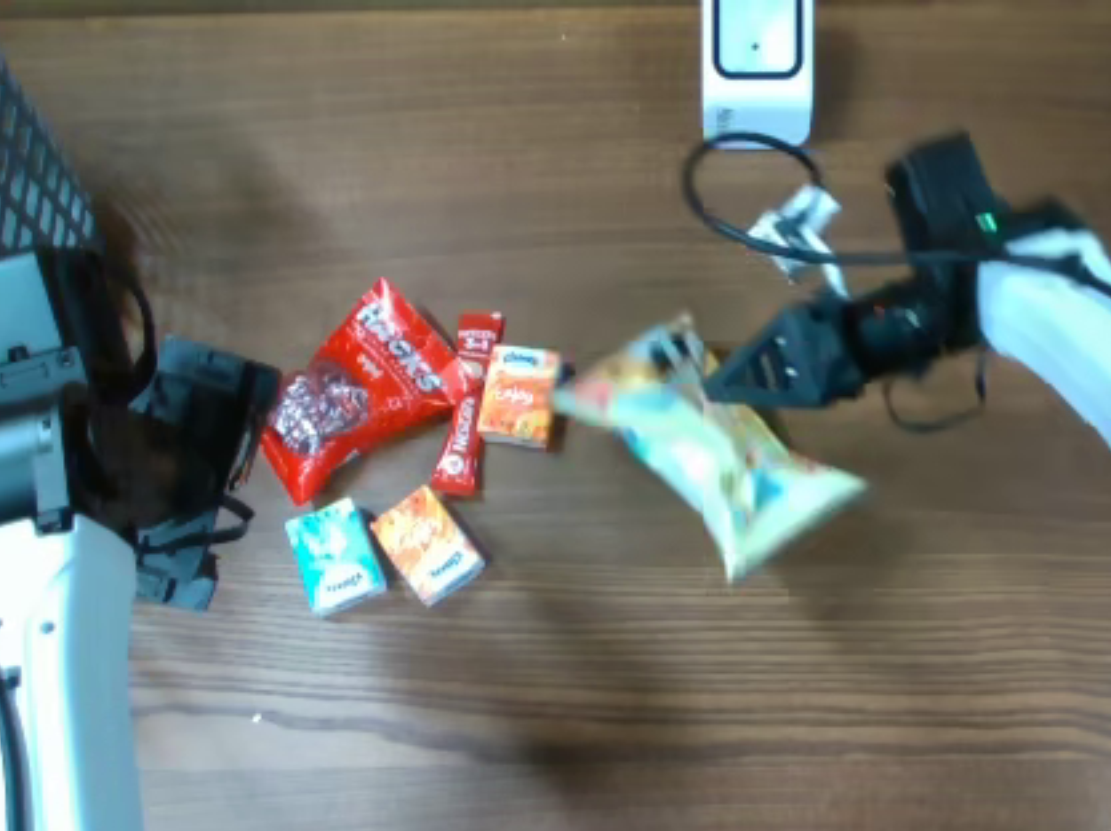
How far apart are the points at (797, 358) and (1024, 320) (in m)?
0.178
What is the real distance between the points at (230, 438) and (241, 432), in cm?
0.6
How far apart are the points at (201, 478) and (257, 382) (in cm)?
7.2
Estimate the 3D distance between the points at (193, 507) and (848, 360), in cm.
37.8
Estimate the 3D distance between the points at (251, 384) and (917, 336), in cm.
39.4
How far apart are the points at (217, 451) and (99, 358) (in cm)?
10.7
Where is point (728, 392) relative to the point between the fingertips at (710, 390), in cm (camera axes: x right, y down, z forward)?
1.2, 0.2, -0.7
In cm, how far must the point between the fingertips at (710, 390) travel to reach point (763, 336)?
5.1
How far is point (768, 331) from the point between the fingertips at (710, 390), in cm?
5.6
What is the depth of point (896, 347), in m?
0.763
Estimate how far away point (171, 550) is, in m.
0.636
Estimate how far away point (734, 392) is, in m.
0.793
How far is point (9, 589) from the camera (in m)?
0.434
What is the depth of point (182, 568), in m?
0.636
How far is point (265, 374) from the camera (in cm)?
65.8
